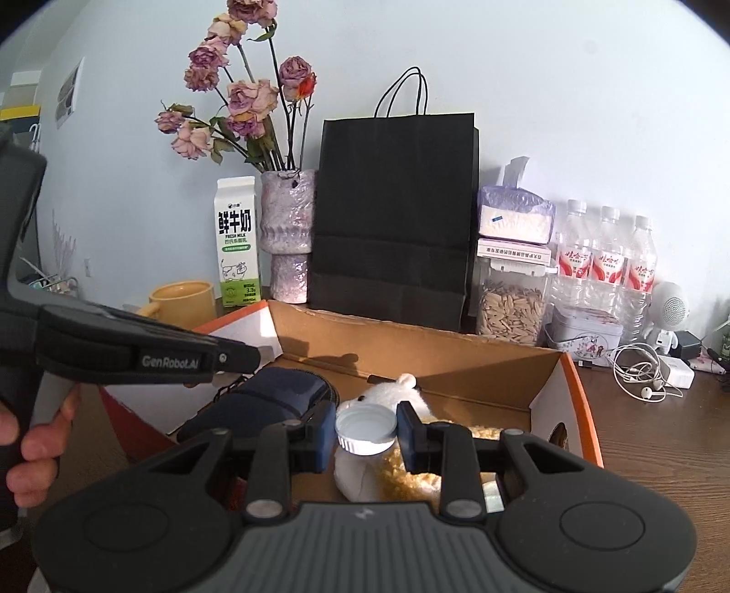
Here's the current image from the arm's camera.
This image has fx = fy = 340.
The range from the camera to the dark blue zip pouch at pixel (274, 397) is 0.242 metres.
The range from the camera to the orange cardboard box at pixel (580, 401) is 0.198 metres.
The range from the camera to the surface at (312, 384) is 0.281 metres.
